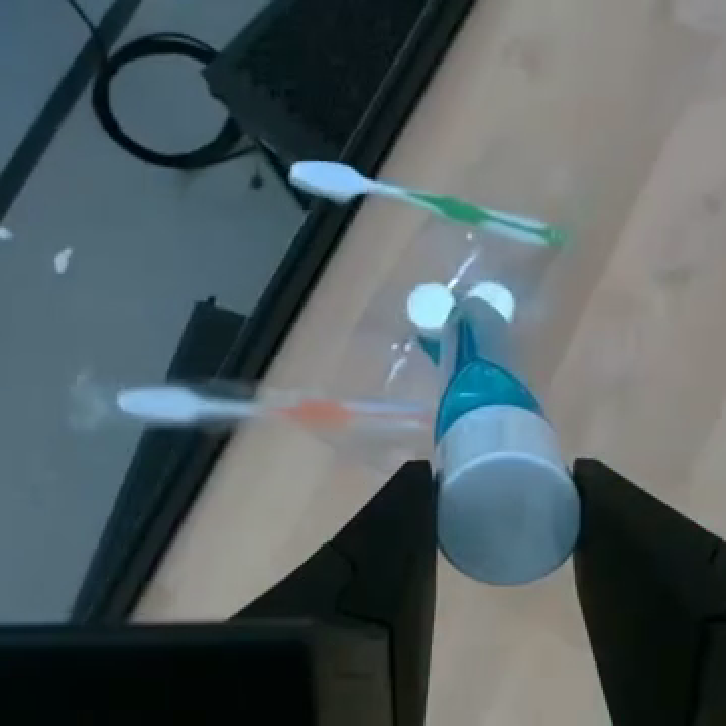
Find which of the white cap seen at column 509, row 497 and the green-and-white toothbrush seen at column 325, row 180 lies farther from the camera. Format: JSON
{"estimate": "green-and-white toothbrush"}
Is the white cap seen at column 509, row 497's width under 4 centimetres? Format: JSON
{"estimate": true}
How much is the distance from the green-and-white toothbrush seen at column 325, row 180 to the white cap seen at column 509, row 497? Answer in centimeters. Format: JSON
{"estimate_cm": 21.6}
